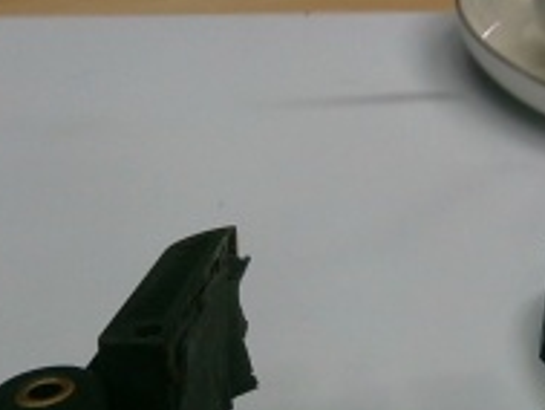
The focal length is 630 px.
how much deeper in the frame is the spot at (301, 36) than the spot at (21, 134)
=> 7.9 cm.
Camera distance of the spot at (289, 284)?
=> 21.7 cm.
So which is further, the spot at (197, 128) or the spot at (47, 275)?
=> The spot at (197, 128).
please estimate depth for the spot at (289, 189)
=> 25.6 cm.
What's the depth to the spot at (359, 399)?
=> 18.3 cm.
